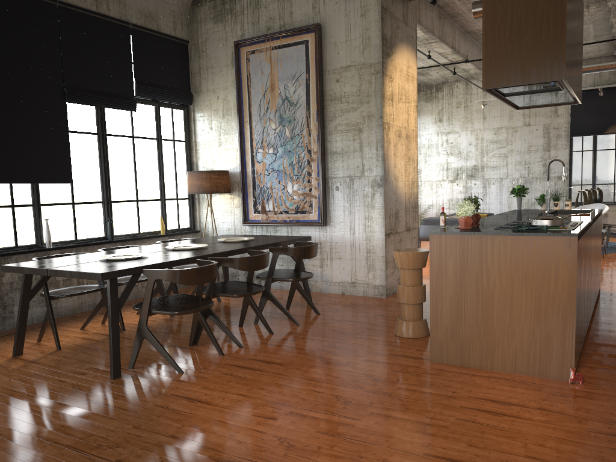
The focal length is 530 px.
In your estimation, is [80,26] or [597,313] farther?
[80,26]

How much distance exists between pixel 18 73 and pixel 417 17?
22.1ft

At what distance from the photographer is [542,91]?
494 cm

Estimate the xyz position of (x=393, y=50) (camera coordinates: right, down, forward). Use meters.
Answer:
(1.31, -3.02, 8.16)

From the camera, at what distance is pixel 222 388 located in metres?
4.61

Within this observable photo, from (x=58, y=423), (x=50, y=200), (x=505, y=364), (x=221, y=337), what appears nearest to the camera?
(x=58, y=423)

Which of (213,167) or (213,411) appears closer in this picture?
(213,411)

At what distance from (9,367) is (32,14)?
4.69 meters

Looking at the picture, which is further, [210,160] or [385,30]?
[210,160]

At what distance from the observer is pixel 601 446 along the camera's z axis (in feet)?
11.2

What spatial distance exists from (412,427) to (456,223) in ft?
34.6

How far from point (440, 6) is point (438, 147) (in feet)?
27.3

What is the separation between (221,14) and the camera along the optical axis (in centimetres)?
919

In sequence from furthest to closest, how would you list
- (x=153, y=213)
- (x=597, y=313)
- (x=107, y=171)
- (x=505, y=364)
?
(x=153, y=213) → (x=107, y=171) → (x=597, y=313) → (x=505, y=364)

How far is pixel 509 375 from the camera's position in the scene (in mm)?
4712

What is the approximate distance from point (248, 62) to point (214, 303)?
406 centimetres

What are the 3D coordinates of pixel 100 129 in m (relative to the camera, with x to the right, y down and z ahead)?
(-3.16, -1.82, 8.13)

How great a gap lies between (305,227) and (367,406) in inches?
194

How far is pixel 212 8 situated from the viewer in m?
9.28

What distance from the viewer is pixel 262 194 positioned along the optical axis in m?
9.08

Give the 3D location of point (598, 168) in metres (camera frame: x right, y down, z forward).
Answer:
(8.92, -2.45, 16.35)

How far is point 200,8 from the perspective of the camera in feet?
30.9

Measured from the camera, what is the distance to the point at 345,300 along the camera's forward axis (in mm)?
8089
